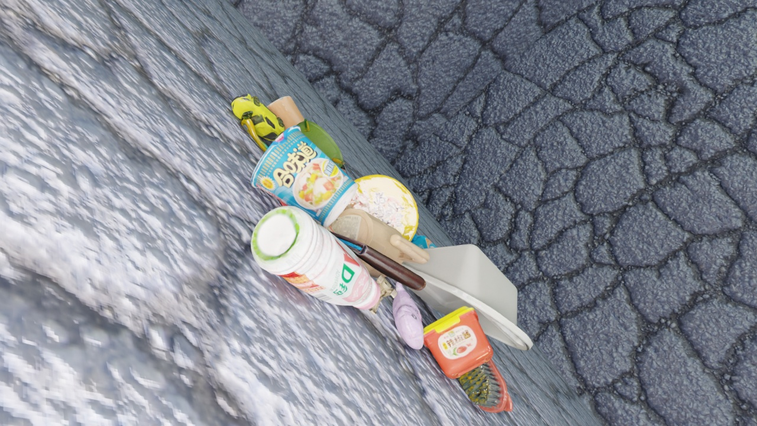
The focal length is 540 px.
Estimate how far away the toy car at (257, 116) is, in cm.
92.5
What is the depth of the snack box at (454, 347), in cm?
80.8
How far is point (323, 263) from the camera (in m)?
0.556
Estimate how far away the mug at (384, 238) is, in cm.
79.9
